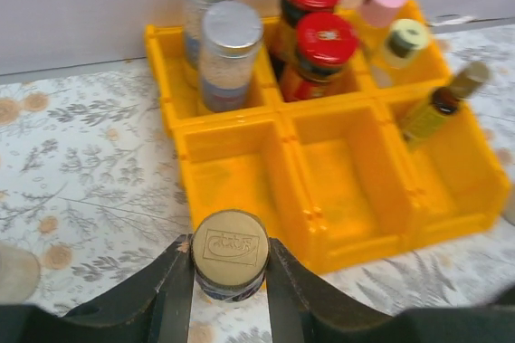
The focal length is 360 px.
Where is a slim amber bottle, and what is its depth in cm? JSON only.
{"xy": [435, 109], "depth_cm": 39.0}
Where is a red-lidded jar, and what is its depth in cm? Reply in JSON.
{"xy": [327, 42], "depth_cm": 35.6}
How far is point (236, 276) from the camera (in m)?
0.123
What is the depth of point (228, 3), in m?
0.337
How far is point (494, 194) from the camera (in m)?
0.412
